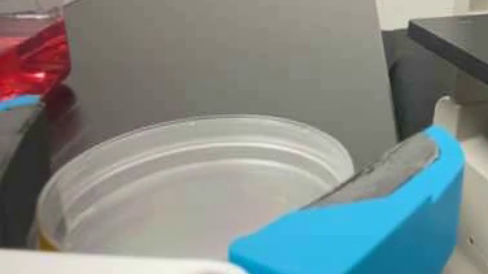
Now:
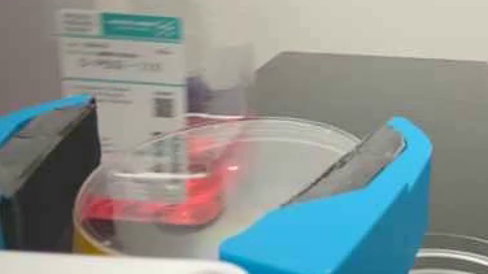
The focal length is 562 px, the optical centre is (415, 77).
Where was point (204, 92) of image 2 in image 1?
out of view
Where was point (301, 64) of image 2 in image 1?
out of view
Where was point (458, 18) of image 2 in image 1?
out of view
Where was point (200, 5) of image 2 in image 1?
out of view
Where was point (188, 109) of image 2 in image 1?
out of view
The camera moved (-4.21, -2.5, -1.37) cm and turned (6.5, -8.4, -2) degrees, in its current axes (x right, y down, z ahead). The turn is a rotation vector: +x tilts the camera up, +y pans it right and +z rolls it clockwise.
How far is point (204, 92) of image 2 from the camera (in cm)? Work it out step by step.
Match in image 1: out of view, so can't triangulate
Estimated depth ≈ 27.6 cm
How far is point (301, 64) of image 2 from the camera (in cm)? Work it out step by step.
Match in image 1: out of view, so can't triangulate
Estimated depth ≈ 63.7 cm
